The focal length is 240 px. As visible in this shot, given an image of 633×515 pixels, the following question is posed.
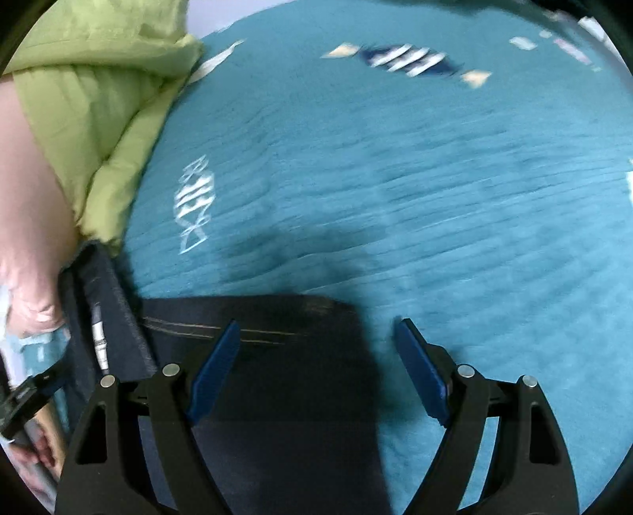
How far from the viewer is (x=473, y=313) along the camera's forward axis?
0.11 metres

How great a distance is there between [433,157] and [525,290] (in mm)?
103

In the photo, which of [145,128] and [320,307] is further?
[145,128]

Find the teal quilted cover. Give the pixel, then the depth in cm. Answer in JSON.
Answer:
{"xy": [435, 198], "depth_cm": 13.1}

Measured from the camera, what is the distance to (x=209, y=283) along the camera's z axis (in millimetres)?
156

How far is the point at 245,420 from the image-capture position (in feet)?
0.39

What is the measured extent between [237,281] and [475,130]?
0.675ft

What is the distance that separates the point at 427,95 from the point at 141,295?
0.30 meters

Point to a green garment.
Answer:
(99, 103)

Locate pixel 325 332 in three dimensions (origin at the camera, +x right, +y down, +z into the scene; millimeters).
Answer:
(5, 39, 126)

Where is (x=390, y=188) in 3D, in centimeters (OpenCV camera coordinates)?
(4.6, -4.3, 14.1)

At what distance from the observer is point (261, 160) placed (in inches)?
7.00

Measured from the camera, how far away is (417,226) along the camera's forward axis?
5.11 inches

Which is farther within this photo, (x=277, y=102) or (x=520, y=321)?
(x=277, y=102)

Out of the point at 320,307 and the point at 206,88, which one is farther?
the point at 206,88

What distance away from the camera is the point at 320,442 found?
10.5 cm

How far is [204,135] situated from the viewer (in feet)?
0.71

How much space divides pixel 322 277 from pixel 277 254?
0.03 metres

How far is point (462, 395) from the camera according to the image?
59 mm

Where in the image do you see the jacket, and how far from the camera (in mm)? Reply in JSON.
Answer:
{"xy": [285, 380], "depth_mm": 122}
